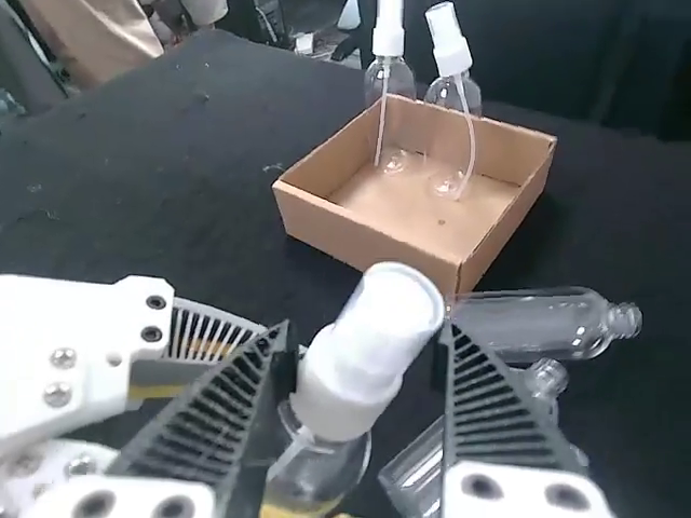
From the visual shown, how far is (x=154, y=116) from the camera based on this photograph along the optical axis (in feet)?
1.633

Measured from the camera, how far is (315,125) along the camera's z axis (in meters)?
0.462

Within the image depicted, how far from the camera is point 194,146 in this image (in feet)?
1.502

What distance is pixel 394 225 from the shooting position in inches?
14.43

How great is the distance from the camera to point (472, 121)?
1.224 feet

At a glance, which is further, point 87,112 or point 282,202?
point 87,112

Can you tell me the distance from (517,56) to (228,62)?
0.367m

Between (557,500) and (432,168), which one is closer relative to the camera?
(557,500)

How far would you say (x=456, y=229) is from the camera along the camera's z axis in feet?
1.173

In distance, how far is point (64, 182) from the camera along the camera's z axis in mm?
437

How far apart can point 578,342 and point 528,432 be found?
20.8 cm

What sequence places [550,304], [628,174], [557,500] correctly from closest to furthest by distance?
[557,500] → [550,304] → [628,174]

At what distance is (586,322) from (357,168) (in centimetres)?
21.7

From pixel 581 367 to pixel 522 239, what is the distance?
0.333 feet

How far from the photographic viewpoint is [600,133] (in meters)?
0.414

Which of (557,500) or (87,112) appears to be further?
(87,112)

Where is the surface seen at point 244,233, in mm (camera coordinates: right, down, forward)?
(-85, -20, 375)

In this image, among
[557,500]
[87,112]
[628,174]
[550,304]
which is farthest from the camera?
[87,112]

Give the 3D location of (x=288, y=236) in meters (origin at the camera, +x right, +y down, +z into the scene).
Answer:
(-0.050, -0.017, 0.370)

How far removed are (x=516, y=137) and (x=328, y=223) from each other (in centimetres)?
15.5

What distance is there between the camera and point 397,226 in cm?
36.6

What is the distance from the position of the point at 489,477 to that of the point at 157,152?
17.72 inches

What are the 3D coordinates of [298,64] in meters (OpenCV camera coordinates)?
(-0.062, -0.218, 0.545)
